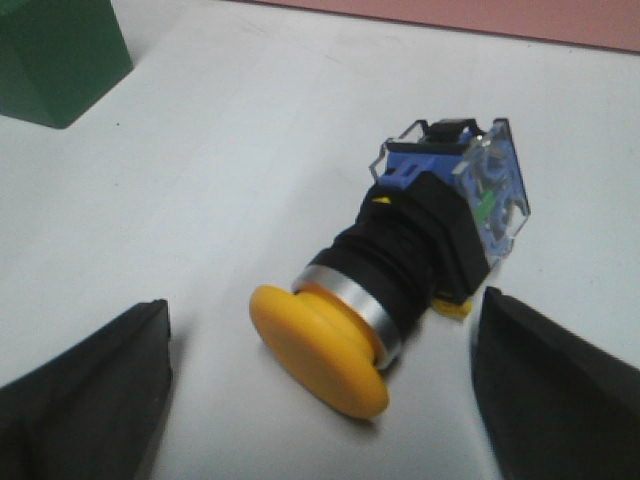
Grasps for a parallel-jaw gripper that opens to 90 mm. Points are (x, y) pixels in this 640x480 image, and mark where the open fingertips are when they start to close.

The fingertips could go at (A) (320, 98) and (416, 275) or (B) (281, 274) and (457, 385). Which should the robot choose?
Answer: B

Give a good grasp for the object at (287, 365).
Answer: [[335, 165], [463, 416]]

